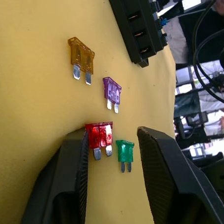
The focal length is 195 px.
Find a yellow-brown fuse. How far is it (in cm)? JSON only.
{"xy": [80, 57], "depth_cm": 10.5}
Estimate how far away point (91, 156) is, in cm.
10.2
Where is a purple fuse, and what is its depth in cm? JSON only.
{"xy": [112, 91], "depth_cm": 13.3}
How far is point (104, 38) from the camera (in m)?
0.145
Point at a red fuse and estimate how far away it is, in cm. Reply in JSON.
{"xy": [99, 137], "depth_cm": 10.3}
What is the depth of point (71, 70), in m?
0.102
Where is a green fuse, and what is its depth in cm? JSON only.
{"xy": [124, 153], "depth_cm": 12.6}
